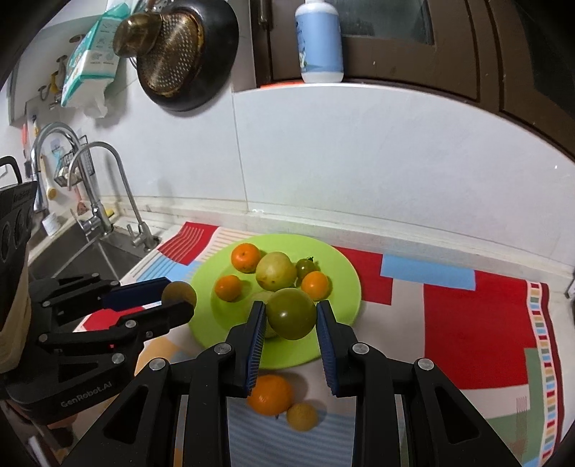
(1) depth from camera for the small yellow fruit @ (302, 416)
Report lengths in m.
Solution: about 0.141 m
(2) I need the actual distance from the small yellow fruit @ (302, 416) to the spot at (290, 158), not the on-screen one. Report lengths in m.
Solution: about 0.307 m
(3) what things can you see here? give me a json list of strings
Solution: ["robot gripper", "green plate", "round fruits", "patterned cloth", "sink", "faucet", "hanging pans", "blue and white bottle", "dark cabinets"]
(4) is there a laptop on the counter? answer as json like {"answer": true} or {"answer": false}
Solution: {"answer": false}
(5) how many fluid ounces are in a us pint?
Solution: 16 fluid ounces
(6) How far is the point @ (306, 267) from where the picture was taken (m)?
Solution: about 0.277 m
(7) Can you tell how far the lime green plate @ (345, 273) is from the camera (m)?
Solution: about 0.277 m
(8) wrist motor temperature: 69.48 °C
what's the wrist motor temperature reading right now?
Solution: the wrist motor temperature is 69.48 °C.
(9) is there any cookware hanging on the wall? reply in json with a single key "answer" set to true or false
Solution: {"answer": true}
